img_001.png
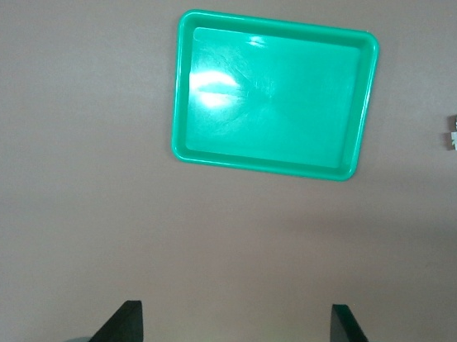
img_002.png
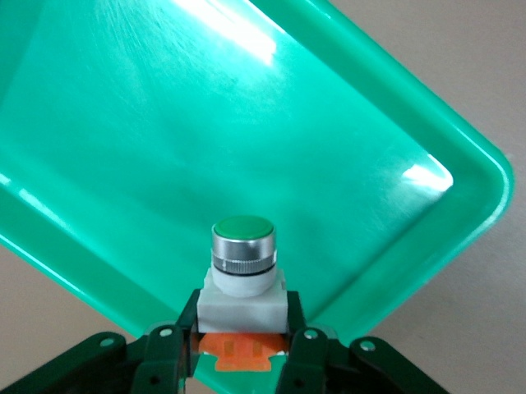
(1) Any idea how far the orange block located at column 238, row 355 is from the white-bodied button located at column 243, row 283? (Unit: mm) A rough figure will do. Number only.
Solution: 31
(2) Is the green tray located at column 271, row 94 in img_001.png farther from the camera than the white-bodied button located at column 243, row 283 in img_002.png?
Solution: Yep.
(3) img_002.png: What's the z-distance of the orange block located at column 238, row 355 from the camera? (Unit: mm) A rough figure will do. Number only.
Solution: 131
